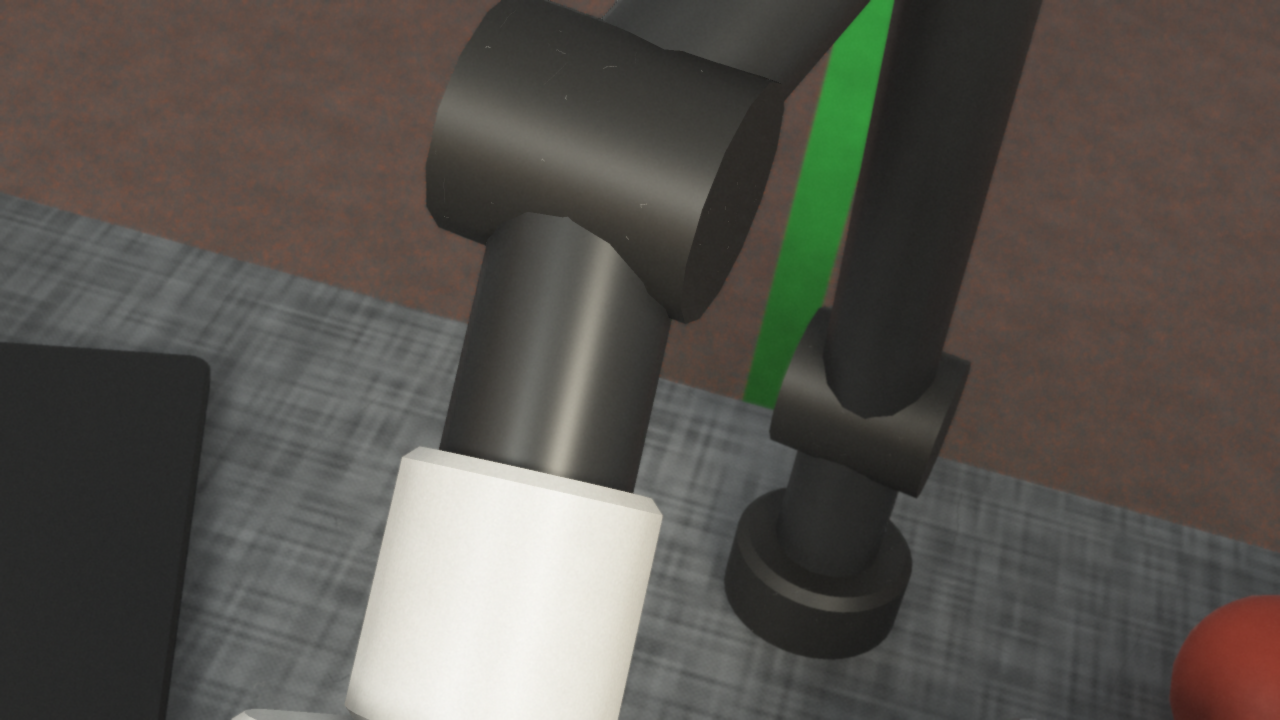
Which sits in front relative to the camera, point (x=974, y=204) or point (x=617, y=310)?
That would be point (x=617, y=310).
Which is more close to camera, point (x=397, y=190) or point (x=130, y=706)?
Point (x=130, y=706) is the nearer one.
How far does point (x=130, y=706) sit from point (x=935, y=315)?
Around 31.3 centimetres.
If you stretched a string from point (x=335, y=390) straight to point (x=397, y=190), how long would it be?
Estimated: 180.9 centimetres.
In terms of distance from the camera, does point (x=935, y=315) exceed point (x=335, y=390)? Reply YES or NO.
NO.
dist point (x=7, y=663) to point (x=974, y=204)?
Straight line: 37.4 centimetres.
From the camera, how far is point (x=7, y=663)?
Estimated at 67.5 centimetres.
